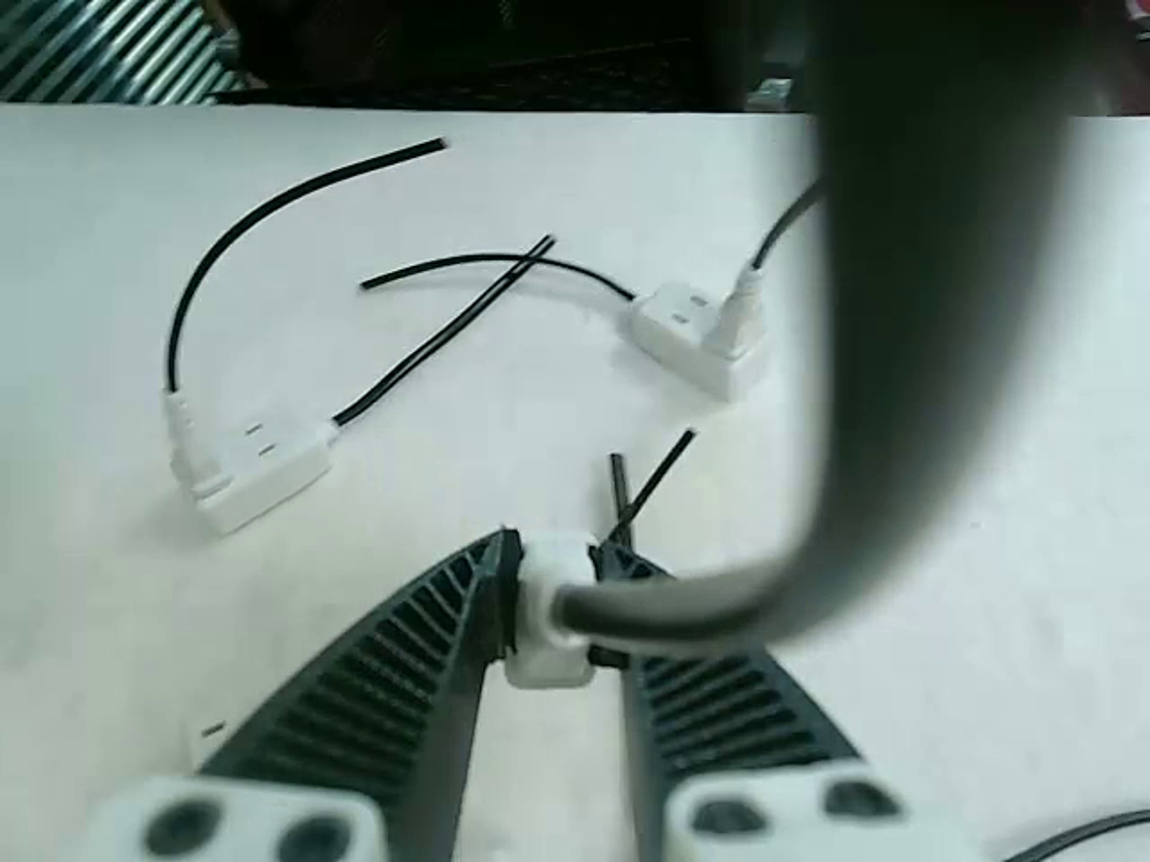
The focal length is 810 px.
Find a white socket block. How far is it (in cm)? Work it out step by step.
Location: (548, 659)
Edges: (548, 687), (550, 534)
Size in pixels = sqrt((550 - 548)^2 + (687 - 534)^2) = 153 px
Actual size ≈ 2.4 cm
Depth = focal length * actual size / size in pixels = 810 * 2.4 / 153 = 12.7 cm
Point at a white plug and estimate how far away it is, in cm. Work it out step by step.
Location: (708, 342)
Edges: (650, 355), (765, 326)
Size in pixels = sqrt((765 - 650)^2 + (355 - 326)^2) = 119 px
Actual size ≈ 4.7 cm
Depth = focal length * actual size / size in pixels = 810 * 4.7 / 119 = 32.0 cm
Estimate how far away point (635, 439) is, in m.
0.301
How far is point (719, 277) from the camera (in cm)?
34.3
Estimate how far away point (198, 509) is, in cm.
28.4
